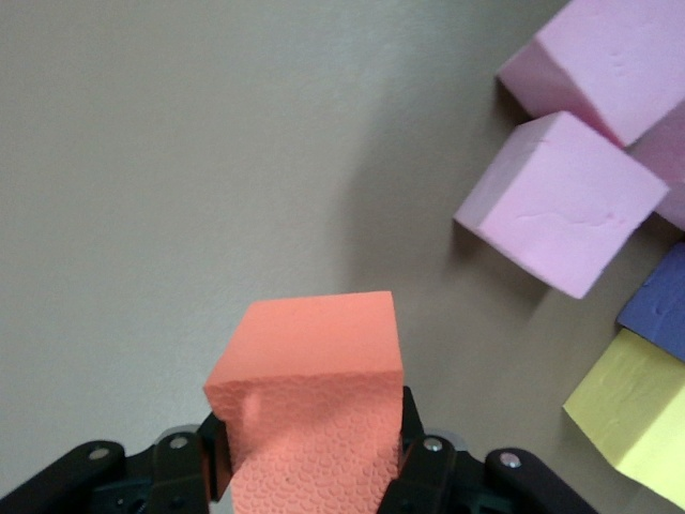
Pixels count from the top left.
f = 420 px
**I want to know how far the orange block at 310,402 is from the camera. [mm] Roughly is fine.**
119 millimetres.

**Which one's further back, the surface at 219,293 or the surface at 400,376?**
The surface at 219,293.

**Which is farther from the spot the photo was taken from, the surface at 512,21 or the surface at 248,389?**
The surface at 512,21.

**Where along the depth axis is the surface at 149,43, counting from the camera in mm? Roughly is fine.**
236 millimetres.

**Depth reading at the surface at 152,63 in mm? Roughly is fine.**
239 millimetres.

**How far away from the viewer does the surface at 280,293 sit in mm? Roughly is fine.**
260 millimetres.

